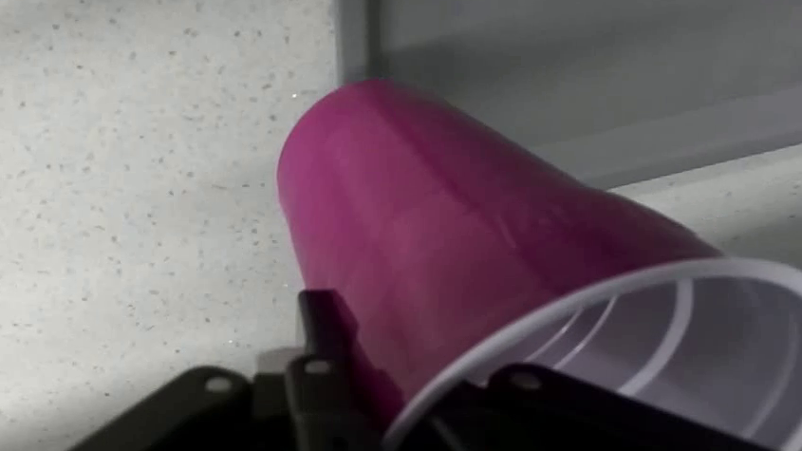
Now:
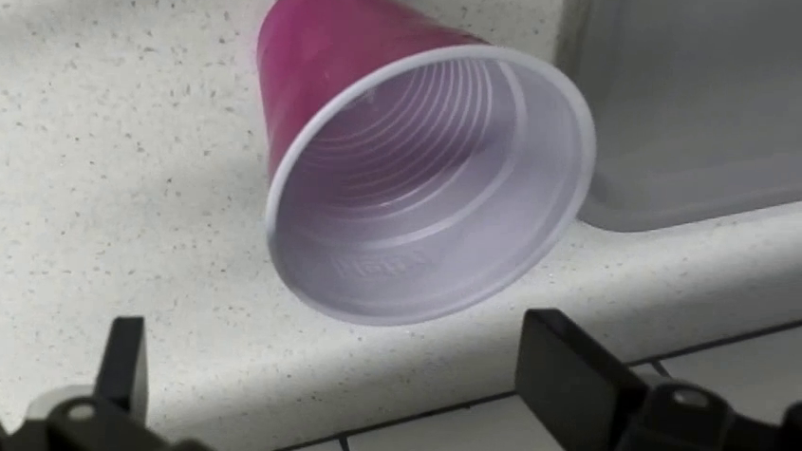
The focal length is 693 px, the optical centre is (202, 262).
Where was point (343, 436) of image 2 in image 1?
out of view
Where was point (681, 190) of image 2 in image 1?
hidden
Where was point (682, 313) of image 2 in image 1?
hidden
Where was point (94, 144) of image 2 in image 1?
out of view
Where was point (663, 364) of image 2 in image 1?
hidden
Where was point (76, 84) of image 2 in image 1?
out of view
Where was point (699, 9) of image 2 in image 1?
out of view
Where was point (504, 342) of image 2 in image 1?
hidden
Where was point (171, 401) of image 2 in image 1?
out of view
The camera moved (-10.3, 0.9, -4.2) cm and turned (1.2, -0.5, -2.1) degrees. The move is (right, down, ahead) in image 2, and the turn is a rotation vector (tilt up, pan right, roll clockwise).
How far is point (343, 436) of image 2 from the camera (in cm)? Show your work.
In image 1: out of view, so can't triangulate
Estimated depth ≈ 45.1 cm
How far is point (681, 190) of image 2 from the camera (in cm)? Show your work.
In image 1: hidden, so can't triangulate
Estimated depth ≈ 34.4 cm
